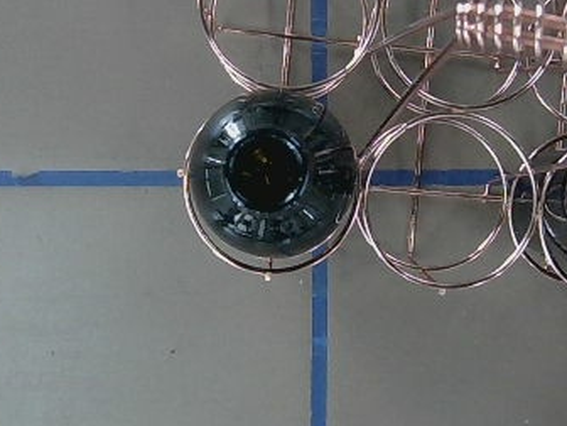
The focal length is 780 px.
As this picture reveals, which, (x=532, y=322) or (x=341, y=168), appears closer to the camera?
(x=341, y=168)

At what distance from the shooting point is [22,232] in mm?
491

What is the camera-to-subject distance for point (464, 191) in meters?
0.48

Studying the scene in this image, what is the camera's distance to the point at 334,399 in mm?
495

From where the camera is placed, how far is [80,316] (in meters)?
0.49

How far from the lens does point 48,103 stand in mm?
485

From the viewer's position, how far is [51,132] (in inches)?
19.13

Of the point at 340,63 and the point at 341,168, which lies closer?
the point at 341,168

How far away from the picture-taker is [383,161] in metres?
0.48

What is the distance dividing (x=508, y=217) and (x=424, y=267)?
2.45 inches

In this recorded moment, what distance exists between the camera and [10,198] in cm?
49.0

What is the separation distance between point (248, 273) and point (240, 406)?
0.09m

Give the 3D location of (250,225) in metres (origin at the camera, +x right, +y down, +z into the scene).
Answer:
(-0.013, 0.005, 0.309)

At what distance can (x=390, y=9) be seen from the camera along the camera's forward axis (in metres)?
0.48

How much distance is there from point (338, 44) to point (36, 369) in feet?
0.90

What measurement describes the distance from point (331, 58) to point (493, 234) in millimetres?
147

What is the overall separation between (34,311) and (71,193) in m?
0.08

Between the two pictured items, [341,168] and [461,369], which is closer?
[341,168]

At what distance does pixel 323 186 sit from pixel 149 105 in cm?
21.0

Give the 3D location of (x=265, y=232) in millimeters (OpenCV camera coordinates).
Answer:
(-7, 8, 311)

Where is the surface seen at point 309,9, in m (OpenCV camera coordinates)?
(0.016, -0.125, 0.477)
